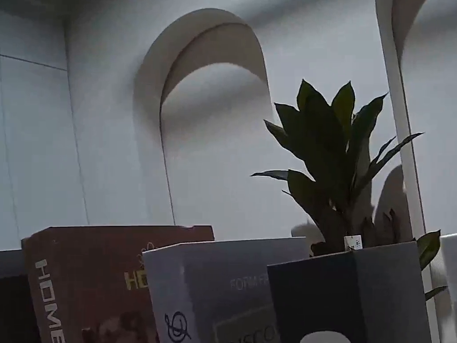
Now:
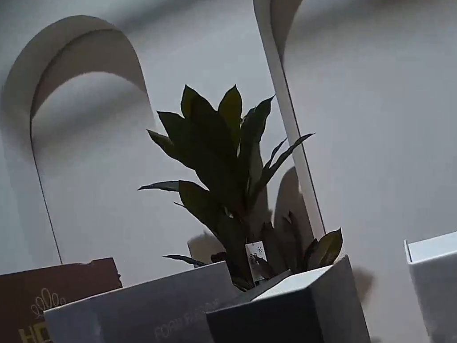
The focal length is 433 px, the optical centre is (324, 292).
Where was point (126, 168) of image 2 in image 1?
[243, 155]
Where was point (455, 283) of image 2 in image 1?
out of view
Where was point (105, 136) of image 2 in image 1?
[227, 125]
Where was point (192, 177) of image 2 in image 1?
[301, 168]
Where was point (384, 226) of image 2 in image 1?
out of view
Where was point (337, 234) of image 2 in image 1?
[435, 235]
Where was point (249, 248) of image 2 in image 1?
[348, 240]
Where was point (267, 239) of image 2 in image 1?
[366, 234]
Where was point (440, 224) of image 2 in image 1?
out of view
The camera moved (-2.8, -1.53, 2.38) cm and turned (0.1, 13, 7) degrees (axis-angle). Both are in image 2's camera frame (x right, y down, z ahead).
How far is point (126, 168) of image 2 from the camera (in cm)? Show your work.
Match in image 1: (243, 155)
Lens distortion: too large to triangulate
Depth by eye: about 185.2 cm
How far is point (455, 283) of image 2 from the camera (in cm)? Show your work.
Match in image 1: out of view, so can't triangulate
Depth by eye: about 15.9 cm
